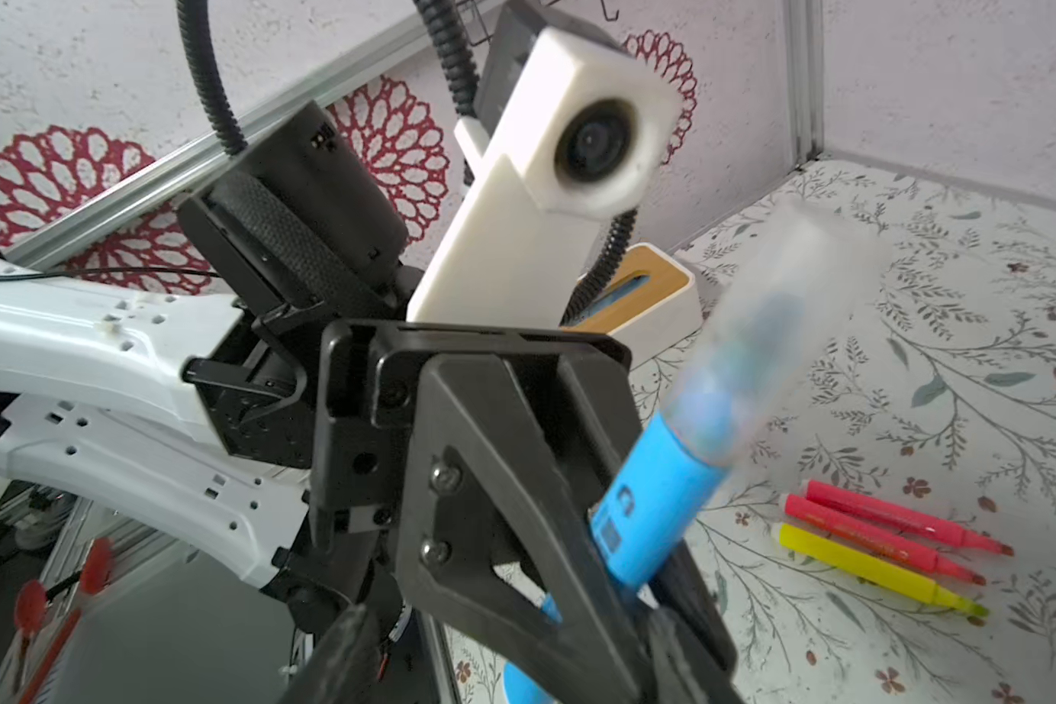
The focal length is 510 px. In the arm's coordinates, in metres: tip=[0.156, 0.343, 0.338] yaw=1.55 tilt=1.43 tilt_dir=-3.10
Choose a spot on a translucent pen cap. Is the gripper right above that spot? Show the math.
Translucent pen cap: pixel (816, 266)
Spot straight below the gripper: (518, 656)
Error right in the image ~ 0.064 m
Error up in the image ~ 0.011 m
Image right, in the arm's axes = (cos(yaw), sin(yaw)) = (cos(1.55), sin(1.55)) = (0.021, 1.000)
Image up, in the arm's axes = (-sin(yaw), cos(yaw)) = (-1.000, 0.021)
Move = error right * image right + error up * image up = 0.064 * (0.021, 1.000) + 0.011 * (-1.000, 0.021) = (-0.010, 0.064) m
Target = tip + move = (0.156, 0.343) + (-0.010, 0.064) = (0.146, 0.407) m
Length of the move = sqrt((-0.010)**2 + 0.064**2) = 0.065 m
Lined up (within 0.02 m)? 0.065 >= 0.02, so no
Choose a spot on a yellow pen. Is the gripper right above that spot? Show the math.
Yellow pen: pixel (796, 539)
Spot straight below the gripper: (518, 656)
Error right in the image ~ 0.103 m
Error up in the image ~ 0.181 m
Image right, in the arm's axes = (cos(yaw), sin(yaw)) = (cos(1.55), sin(1.55)) = (0.021, 1.000)
Image up, in the arm's axes = (-sin(yaw), cos(yaw)) = (-1.000, 0.021)
Move = error right * image right + error up * image up = 0.103 * (0.021, 1.000) + 0.181 * (-1.000, 0.021) = (-0.179, 0.107) m
Target = tip + move = (0.156, 0.343) + (-0.179, 0.107) = (-0.023, 0.450) m
Length of the move = sqrt((-0.179)**2 + 0.107**2) = 0.209 m
Lined up (within 0.02 m)? 0.209 >= 0.02, so no
